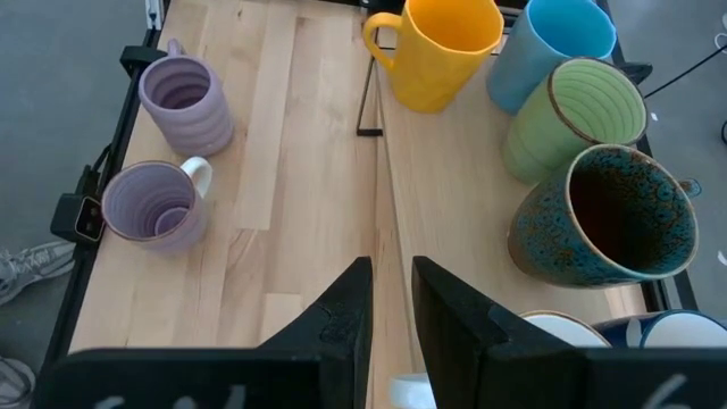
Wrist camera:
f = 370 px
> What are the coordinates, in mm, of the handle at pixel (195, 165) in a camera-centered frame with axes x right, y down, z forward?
(-178, -46, 397)
